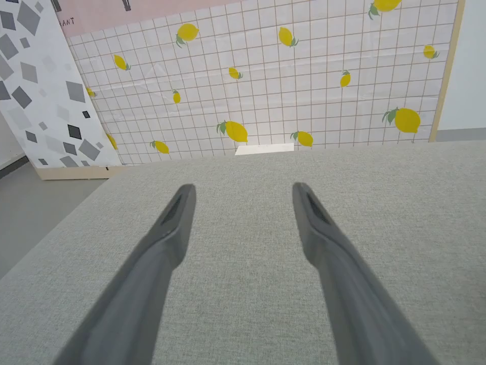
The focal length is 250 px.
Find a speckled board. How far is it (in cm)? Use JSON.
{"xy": [29, 86], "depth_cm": 105.5}
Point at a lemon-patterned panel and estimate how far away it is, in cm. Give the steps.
Pixel: (267, 76)
Opposite edges: (92, 90), (446, 62)
Span in the image = √((446 - 92)² + (90 - 62)²) = 355 px
Physical span ≈ 125.6 cm
Distance = focal length × physical span / span in the image = 250 × 125.6 / 355 = 88.5 cm
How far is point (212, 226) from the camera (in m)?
0.297
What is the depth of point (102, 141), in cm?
114.6
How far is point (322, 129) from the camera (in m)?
0.919
